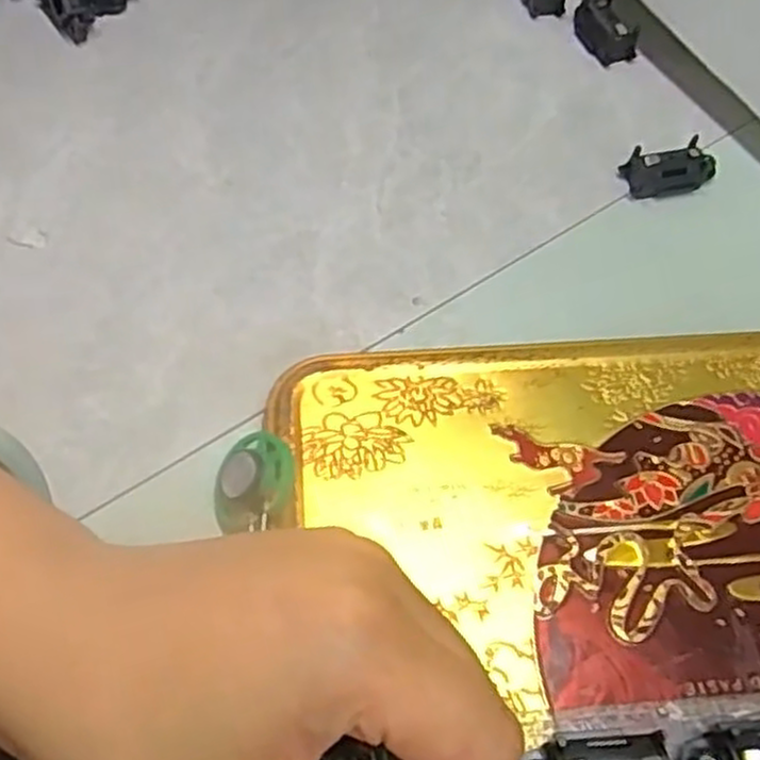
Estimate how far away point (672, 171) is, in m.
0.298
